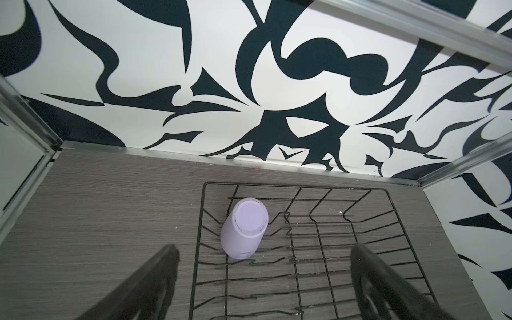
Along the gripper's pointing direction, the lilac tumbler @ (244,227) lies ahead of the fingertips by 5 in.
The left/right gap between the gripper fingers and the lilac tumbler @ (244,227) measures 1 in left.
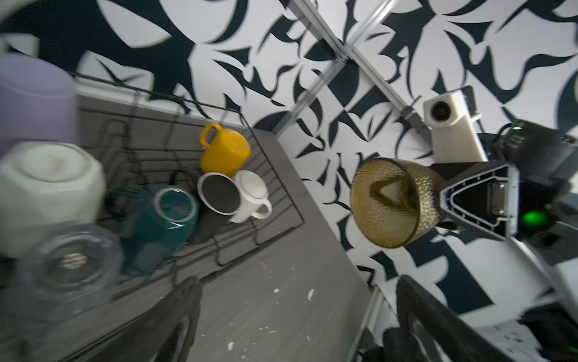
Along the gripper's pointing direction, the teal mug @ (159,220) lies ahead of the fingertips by 5 in.
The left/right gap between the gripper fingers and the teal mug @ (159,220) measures 6 in left.
